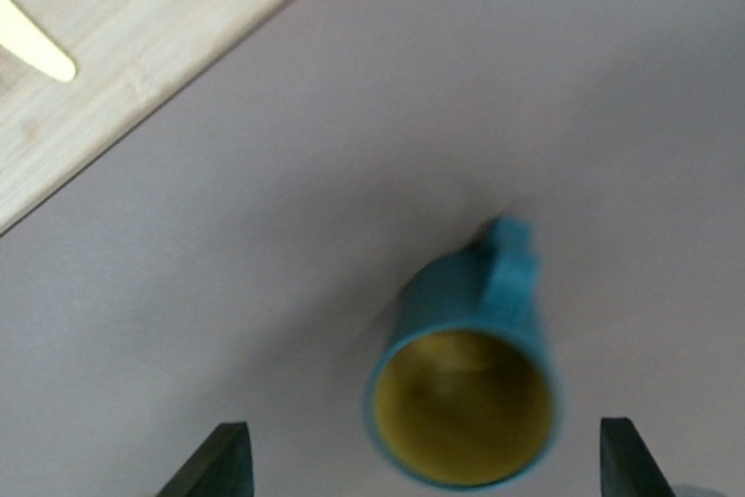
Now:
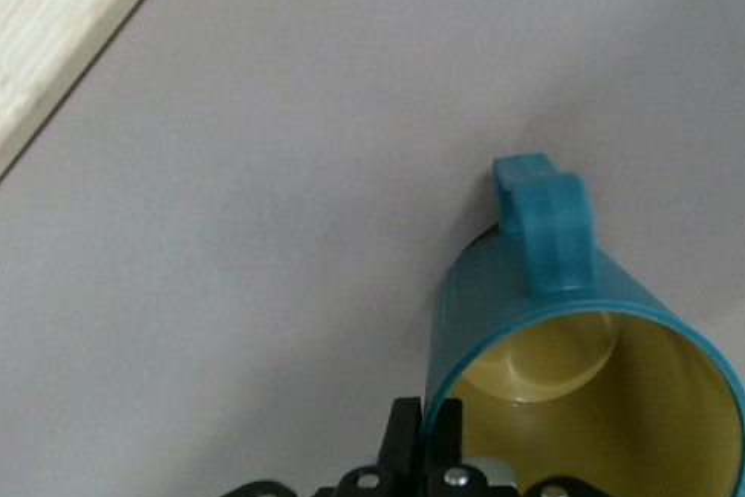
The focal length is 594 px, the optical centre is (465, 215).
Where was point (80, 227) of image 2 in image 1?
[169, 179]
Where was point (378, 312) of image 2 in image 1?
[363, 274]
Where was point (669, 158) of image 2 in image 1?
[577, 204]
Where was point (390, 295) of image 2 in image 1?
[374, 264]
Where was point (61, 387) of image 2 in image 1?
[131, 287]
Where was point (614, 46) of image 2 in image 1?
[552, 125]
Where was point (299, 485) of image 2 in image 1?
[284, 386]
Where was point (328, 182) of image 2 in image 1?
[345, 179]
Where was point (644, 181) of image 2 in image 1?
[559, 217]
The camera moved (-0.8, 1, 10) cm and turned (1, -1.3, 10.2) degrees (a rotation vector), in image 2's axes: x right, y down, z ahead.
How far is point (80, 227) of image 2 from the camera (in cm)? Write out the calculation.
Match in image 1: (169, 179)
Lens distortion: small
With the camera's turn undone = (169, 179) rotated by (-1, 1.3, -10.2) degrees = (185, 241)
Shift in x = 185 - 80 = 105 px
Pixels from centre = 185 - 465 = -280 px
Depth = (focal length · move right - pixels from centre · move ahead) / shift = (594 · (-0.8) - (-280) · 10) / 105 = (-475.2 - (-2800)) / 105 = 2324.8 / 105 = 22.1 cm
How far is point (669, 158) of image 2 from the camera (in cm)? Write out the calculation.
Match in image 1: (577, 204)
Lens distortion: small
With the camera's turn undone = (577, 204) rotated by (-1, 1.3, -10.2) degrees = (588, 193)
Shift in x = 588 - 669 = -81 px
Pixels from centre = 588 - 465 = 123 px
Depth = (focal length · move right - pixels from centre · move ahead) / shift = (594 · (-0.8) - 123 · 10) / (-81) = (-475.2 - 1230) / (-81) = -1705.2 / (-81) = 21.1 cm
